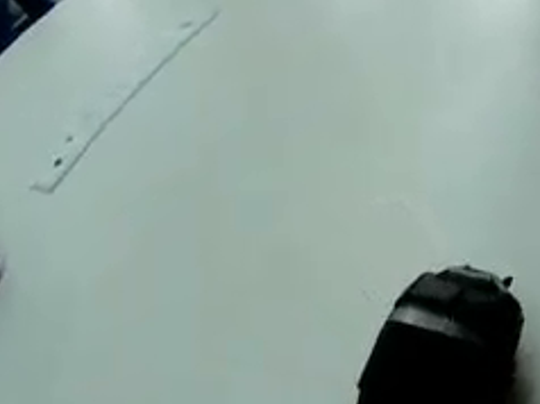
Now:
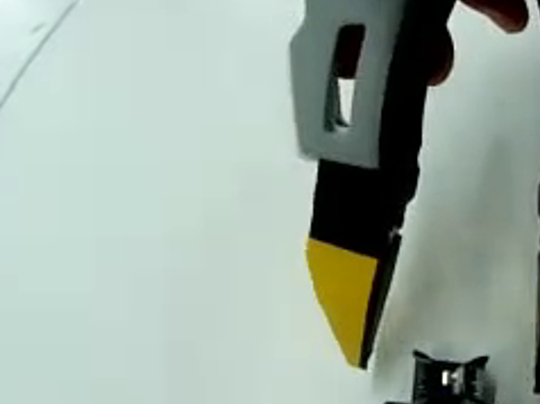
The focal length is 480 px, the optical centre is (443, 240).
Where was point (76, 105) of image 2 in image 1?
[218, 93]
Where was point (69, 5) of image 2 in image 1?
[208, 13]
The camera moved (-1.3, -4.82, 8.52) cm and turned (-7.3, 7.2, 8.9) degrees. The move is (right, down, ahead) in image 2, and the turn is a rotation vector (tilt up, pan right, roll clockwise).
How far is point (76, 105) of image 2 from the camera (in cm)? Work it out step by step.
Match in image 1: (218, 93)
Lens distortion: too large to triangulate
Depth by eye ≈ 25.8 cm
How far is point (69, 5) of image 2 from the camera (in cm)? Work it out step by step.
Match in image 1: (208, 13)
Lens distortion: too large to triangulate
Depth by eye ≈ 33.8 cm
